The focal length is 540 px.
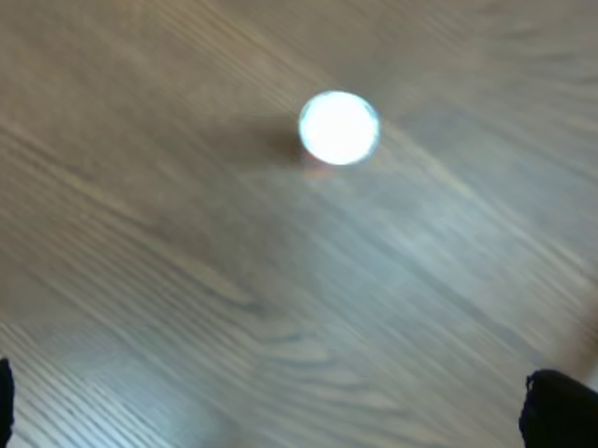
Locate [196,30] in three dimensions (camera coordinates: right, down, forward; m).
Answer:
(-0.076, -0.143, 0.385)

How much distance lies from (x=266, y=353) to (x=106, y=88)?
0.227 metres

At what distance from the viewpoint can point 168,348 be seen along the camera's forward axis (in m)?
0.388

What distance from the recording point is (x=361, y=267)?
39.4 centimetres

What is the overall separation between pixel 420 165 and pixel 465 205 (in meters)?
0.043

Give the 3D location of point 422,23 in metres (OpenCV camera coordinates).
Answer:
(0.091, -0.148, 0.393)

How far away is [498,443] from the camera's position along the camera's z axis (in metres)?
0.401

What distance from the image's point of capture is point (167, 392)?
0.388 m

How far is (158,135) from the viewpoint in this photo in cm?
38.5

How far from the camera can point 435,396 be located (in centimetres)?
39.8

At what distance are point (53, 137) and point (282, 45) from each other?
182 mm

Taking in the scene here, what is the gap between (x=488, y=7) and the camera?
39.5 centimetres

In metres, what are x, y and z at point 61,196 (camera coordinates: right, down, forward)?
(-0.174, -0.020, 0.382)

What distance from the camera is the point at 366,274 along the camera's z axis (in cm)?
39.4

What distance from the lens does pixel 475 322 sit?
1.309ft

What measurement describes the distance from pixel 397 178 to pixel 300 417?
0.187 metres

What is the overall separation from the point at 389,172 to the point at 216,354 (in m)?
0.183

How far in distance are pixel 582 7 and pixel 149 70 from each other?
324 mm
